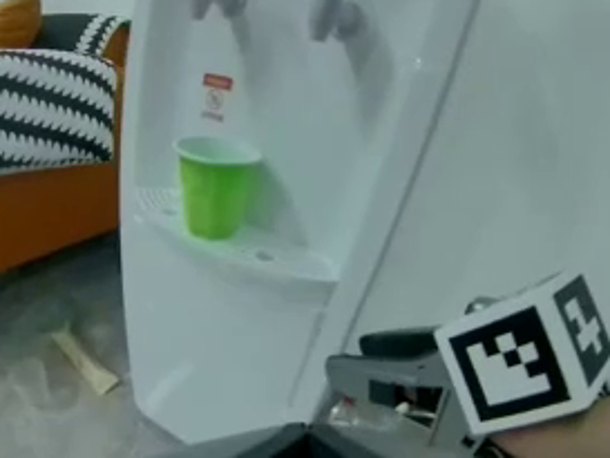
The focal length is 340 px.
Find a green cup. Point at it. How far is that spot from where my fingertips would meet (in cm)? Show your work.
Where the fingertips would meet: pixel (334, 416), depth: about 11.0 cm
Green cup: pixel (220, 186), depth: about 26.1 cm
Ahead = object depth - fingertip depth = 26.1 - 11.0 = 15.1 cm
Right of the fingertips: about -8.1 cm
Down from the fingertips: about -11.3 cm
Straight-line distance = sqrt(ahead^2 + right^2 + down^2) = sqrt(15.1^2 + (-8.1)^2 + (-11.3)^2) = 20.5 cm
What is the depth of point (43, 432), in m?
0.471
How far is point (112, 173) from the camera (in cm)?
68.5
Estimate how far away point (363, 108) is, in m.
0.254
